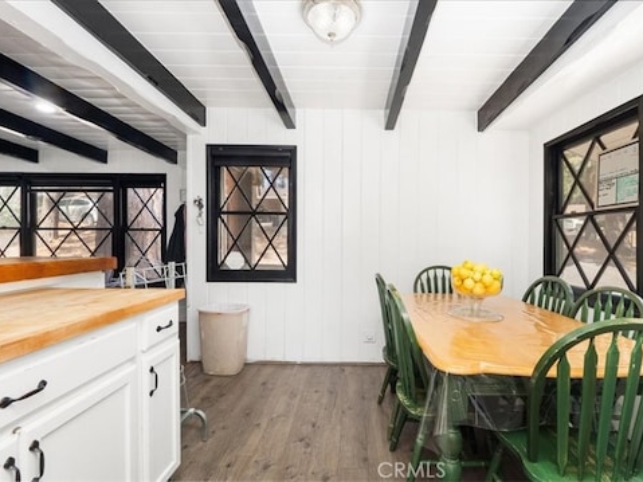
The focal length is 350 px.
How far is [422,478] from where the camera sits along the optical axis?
163 cm

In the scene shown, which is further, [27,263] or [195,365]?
[195,365]

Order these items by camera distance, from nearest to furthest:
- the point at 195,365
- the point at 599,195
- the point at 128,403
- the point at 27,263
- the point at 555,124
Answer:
the point at 128,403 < the point at 27,263 < the point at 599,195 < the point at 555,124 < the point at 195,365

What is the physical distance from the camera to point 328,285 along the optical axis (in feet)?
10.2

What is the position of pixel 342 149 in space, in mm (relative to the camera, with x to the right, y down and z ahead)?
(204, -804, 3082)

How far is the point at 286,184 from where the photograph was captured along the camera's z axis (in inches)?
127

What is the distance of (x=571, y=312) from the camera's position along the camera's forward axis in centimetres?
184

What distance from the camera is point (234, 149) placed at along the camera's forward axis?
10.5 feet

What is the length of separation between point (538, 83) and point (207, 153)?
263 centimetres

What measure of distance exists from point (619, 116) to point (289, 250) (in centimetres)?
256

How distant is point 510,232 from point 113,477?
10.1 feet

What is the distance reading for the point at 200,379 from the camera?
287 centimetres

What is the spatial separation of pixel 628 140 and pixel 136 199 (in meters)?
5.13

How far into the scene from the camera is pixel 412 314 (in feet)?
6.18

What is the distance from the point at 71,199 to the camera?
4.92m

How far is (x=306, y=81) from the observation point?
8.35ft

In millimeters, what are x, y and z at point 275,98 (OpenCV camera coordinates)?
(-306, -1001, 2513)

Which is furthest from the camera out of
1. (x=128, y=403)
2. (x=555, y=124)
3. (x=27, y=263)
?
(x=555, y=124)

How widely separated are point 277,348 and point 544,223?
253 cm

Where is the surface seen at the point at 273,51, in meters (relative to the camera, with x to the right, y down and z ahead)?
(-0.28, -1.14, 2.15)

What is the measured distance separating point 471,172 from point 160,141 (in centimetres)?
342

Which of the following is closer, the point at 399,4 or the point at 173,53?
the point at 399,4

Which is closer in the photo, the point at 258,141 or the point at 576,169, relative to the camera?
the point at 576,169
